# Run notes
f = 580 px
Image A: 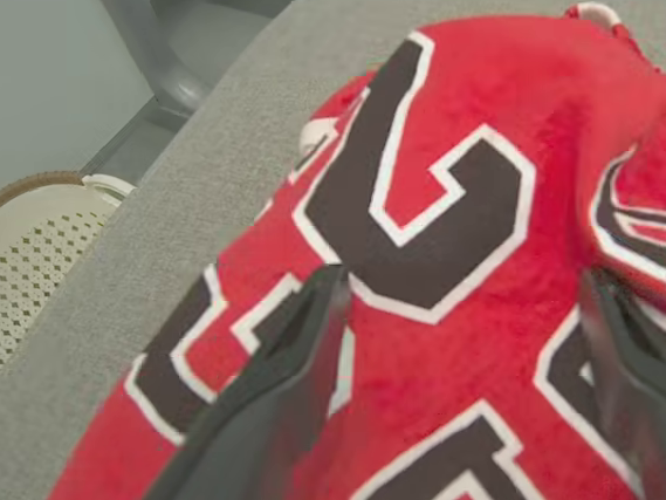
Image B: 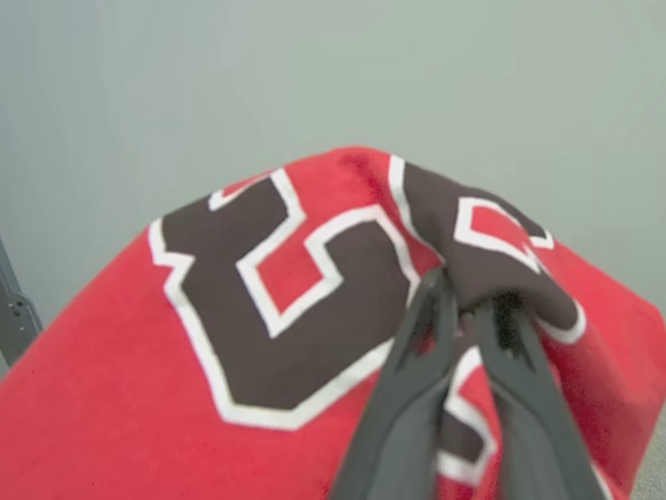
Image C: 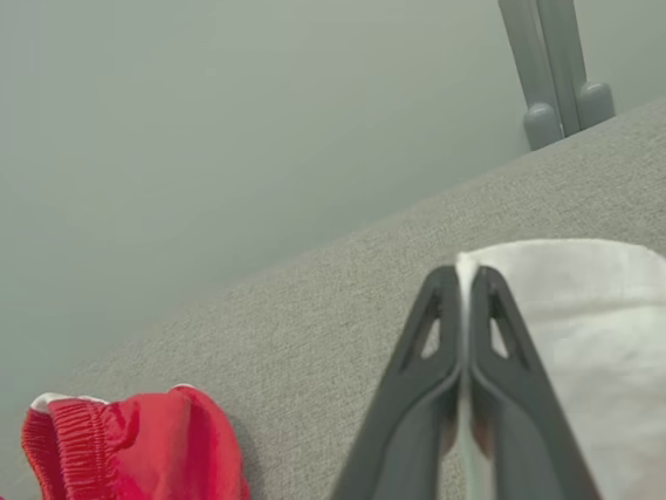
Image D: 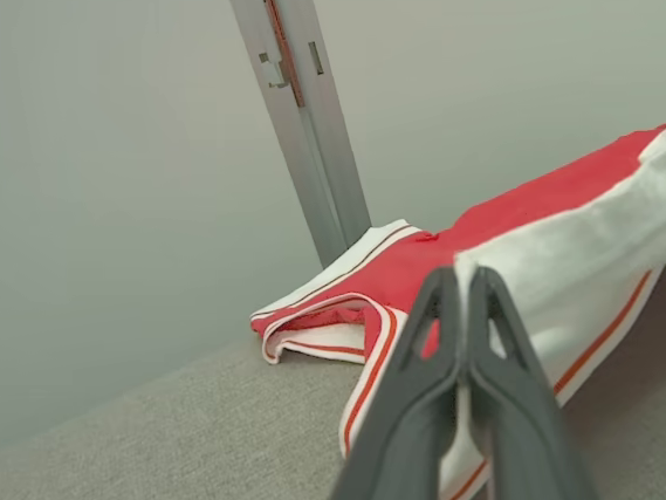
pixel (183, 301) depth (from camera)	27 inches
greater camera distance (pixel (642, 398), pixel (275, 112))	pixel (275, 112)
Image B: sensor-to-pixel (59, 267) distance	33 inches
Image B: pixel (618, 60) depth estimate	20 inches
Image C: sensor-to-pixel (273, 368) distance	13 inches
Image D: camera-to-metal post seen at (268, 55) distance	25 inches
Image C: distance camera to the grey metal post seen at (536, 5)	22 inches
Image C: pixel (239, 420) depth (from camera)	12 inches
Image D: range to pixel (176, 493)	11 inches
